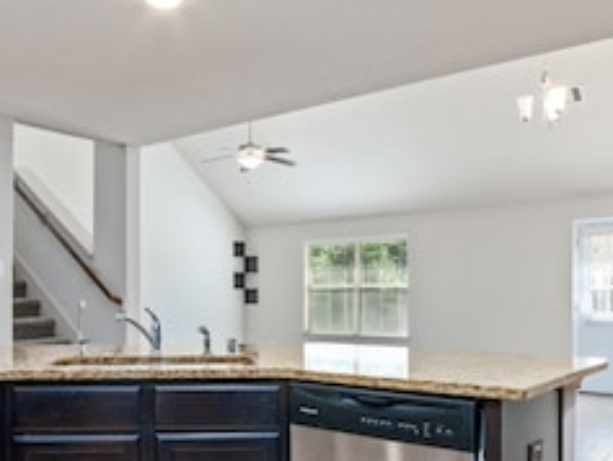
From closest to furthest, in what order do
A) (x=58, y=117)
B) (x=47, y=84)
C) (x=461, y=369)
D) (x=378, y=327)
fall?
1. (x=461, y=369)
2. (x=47, y=84)
3. (x=58, y=117)
4. (x=378, y=327)

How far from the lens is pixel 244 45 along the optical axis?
11.3ft

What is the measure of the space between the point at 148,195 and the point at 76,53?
515 cm

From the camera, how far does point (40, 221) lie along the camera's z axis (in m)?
6.70

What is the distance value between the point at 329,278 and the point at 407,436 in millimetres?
7933

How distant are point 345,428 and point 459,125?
5665 mm

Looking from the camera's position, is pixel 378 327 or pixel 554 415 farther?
pixel 378 327

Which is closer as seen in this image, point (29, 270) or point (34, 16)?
point (34, 16)

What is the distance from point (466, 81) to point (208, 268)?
174 inches

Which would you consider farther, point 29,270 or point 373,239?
point 373,239

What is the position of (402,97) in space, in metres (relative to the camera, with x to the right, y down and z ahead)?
(0.87, -1.25, 7.09)

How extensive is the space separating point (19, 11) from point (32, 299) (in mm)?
4033

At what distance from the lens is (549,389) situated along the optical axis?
6.68 feet

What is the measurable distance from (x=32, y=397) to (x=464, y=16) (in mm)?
2363

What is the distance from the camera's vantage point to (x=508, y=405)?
74.8 inches

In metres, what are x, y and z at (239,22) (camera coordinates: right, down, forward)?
(-0.32, -0.90, 3.16)

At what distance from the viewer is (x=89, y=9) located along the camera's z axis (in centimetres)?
294

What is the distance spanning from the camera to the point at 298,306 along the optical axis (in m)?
10.00

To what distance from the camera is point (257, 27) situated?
3232 millimetres

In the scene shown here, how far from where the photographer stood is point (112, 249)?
5560 millimetres

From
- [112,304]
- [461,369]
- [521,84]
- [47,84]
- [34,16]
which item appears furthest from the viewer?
[521,84]

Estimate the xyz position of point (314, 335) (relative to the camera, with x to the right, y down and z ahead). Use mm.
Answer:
(57, 1522, 9920)

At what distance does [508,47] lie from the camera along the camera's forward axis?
11.8 feet
